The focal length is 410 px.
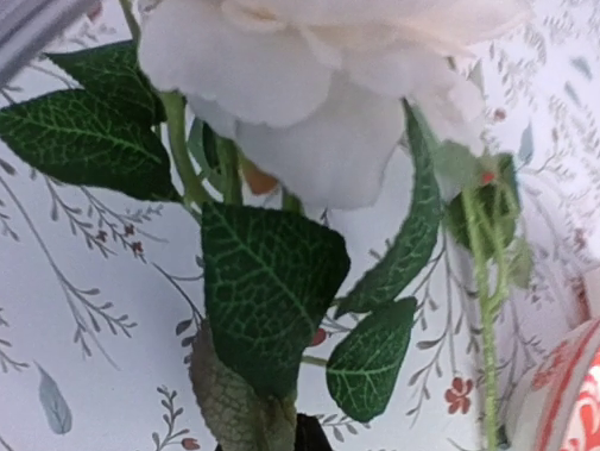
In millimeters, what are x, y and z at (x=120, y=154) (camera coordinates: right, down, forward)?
(-43, -17, 91)

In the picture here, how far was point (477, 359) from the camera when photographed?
0.170 metres

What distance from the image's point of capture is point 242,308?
0.070 meters

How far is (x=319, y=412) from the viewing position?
5.67 inches

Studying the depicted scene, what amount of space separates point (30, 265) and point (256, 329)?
0.321 ft

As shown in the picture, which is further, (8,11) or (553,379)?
(8,11)

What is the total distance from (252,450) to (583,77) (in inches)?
12.25

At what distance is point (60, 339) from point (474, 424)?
18.2cm

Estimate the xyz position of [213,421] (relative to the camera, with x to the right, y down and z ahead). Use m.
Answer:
(-0.017, 0.040, 0.074)

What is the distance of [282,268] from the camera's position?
0.073 m

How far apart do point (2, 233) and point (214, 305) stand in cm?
10.2

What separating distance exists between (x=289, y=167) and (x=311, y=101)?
12 millimetres

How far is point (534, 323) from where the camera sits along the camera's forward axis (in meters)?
0.185

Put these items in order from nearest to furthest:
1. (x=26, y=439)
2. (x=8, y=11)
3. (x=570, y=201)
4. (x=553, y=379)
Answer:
1. (x=26, y=439)
2. (x=553, y=379)
3. (x=8, y=11)
4. (x=570, y=201)

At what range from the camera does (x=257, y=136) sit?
6.2cm

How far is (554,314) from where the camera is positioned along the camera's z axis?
191mm

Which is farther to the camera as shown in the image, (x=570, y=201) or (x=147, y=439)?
(x=570, y=201)

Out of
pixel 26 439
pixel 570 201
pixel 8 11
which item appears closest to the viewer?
pixel 26 439

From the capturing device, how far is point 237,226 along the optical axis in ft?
0.226

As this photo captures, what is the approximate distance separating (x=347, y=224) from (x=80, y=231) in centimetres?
9.9

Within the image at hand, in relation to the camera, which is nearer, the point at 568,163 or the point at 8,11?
the point at 8,11

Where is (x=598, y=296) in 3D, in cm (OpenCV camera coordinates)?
(18.3, 4.3, 19.9)

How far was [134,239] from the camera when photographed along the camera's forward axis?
0.132 meters
